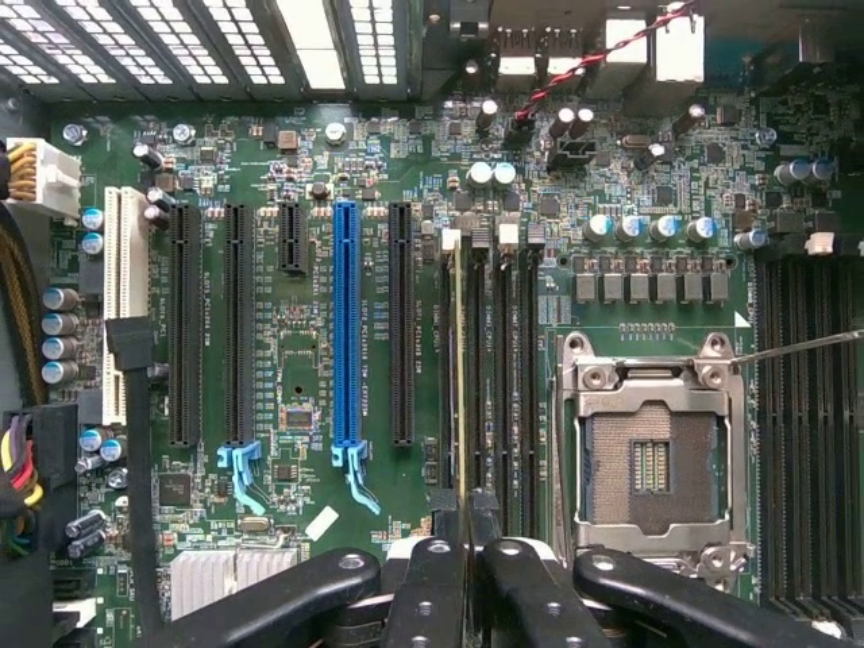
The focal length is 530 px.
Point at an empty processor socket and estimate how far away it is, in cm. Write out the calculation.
Pixel: (652, 461)
Edges: (572, 461), (745, 455)
Span in pixels = sqrt((745 - 572)^2 + (461 - 455)^2) = 173 px
True span: about 6.8 cm
Distance = focal length * true span / span in pixels = 530 * 6.8 / 173 = 20.8 cm
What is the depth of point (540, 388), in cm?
20.5
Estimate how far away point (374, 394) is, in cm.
20.4
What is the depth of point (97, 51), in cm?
17.2
